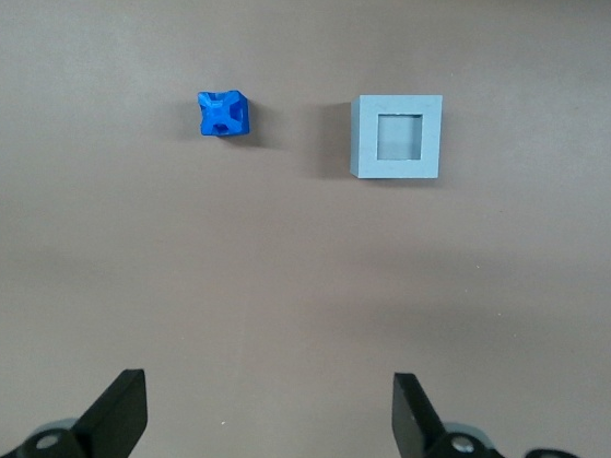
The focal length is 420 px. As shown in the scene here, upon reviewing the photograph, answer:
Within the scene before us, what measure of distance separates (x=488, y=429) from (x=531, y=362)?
12.1 centimetres

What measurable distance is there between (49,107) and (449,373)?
64.3 centimetres

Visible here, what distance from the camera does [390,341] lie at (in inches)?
23.39

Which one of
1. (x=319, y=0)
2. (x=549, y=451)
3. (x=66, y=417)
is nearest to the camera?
(x=549, y=451)

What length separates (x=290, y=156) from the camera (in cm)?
54.1

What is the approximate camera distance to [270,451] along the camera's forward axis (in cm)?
62.5

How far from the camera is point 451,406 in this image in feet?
2.024

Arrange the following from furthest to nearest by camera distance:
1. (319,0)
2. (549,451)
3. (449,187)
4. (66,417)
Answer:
(66,417) > (449,187) > (319,0) > (549,451)

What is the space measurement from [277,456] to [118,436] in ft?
1.906

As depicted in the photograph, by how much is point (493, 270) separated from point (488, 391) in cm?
18.4

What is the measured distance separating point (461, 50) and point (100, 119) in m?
0.460

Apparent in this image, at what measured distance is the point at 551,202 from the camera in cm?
56.5

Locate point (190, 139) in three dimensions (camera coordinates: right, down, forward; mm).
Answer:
(-146, -114, 532)

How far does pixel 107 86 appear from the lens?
1.690ft

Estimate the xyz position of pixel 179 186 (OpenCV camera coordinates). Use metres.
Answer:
(-0.163, -0.055, 0.544)

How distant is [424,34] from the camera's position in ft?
1.693

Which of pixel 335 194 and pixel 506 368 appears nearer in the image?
pixel 335 194

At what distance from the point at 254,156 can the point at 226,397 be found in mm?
344

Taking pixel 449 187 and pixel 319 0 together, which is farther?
pixel 449 187

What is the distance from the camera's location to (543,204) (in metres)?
0.566

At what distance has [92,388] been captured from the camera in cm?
59.6

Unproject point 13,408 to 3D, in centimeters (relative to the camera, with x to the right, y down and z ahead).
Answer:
(-42.0, 25.8, 59.9)

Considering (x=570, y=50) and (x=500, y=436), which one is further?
(x=500, y=436)
